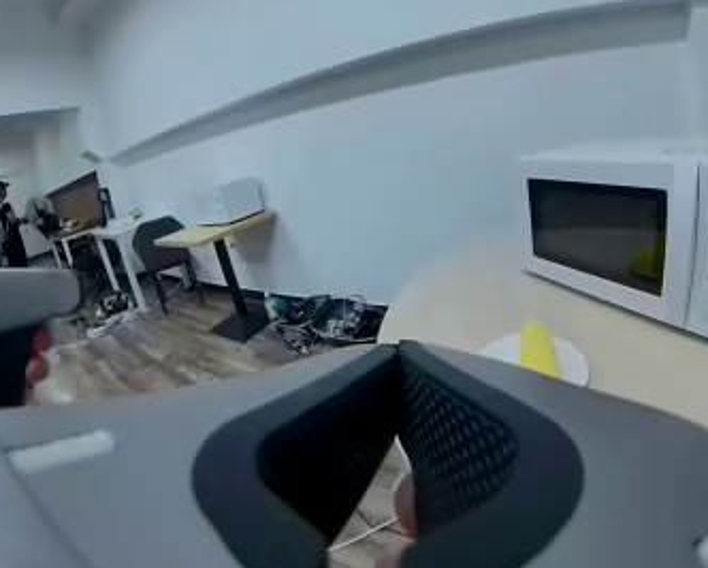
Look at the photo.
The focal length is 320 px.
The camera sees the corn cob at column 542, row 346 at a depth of 39cm.
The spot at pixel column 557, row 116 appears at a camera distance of 106cm.
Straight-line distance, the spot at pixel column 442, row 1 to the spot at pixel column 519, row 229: 109cm.
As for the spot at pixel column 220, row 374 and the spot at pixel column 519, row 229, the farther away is the spot at pixel column 220, row 374.
